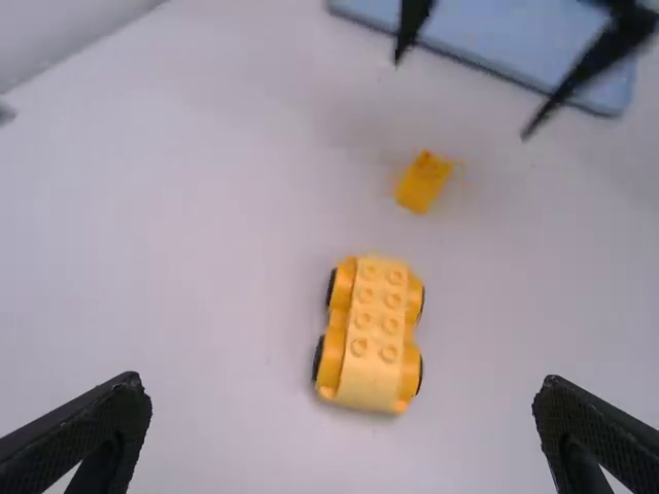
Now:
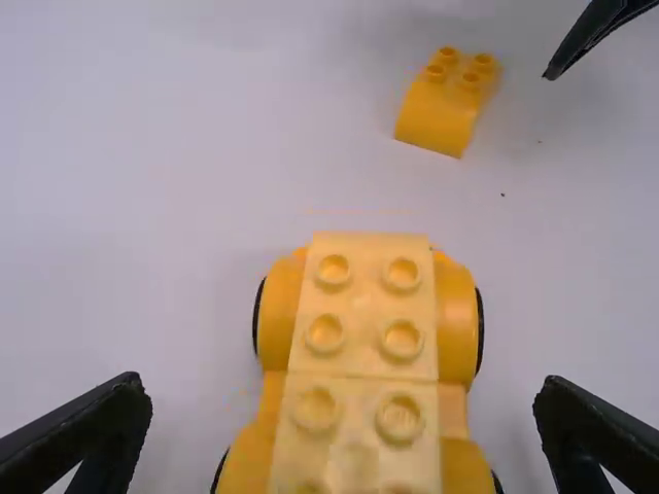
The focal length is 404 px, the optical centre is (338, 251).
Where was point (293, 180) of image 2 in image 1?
[335, 215]
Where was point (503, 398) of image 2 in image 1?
[427, 334]
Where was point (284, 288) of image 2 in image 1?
[346, 275]
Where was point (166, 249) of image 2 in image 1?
[269, 245]
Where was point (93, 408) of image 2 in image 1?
on the gripper
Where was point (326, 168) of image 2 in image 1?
[353, 210]
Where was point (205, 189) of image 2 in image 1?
[287, 213]
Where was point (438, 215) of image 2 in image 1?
[409, 246]
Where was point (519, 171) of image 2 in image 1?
[453, 228]
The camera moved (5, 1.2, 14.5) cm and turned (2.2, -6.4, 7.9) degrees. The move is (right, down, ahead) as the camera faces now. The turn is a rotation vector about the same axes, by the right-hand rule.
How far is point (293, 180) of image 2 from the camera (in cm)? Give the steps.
Same point in image 1: (335, 215)
Lens distortion: small
With the camera's turn undone = (335, 215) rotated by (-2.2, 6.4, -7.9) degrees = (376, 228)
Disparity in x = 376 − 293 = 83 px
Pixels from centre = 376 − 338 = 38 px
Depth = (focal length × move right − pixels from centre × move ahead) / disparity = (404 × 5 − 38 × 14.5) / 83 = (2020 − 551) / 83 = 1469 / 83 = 17.7 cm
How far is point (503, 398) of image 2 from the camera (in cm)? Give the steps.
Same point in image 1: (427, 334)
Lens distortion: small
With the camera's turn undone = (427, 334) rotated by (-2.2, 6.4, -7.9) degrees = (489, 337)
Disparity in y = 337 − 398 = -61 px
Pixels from centre = 337 − 251 = 86 px
Depth = (focal length × move down − pixels from centre × move ahead) / disparity = (404 × 1.2 − 86 × 14.5) / (-61) = (484.8 − 1247) / (-61) = -762.2 / (-61) = 12.5 cm
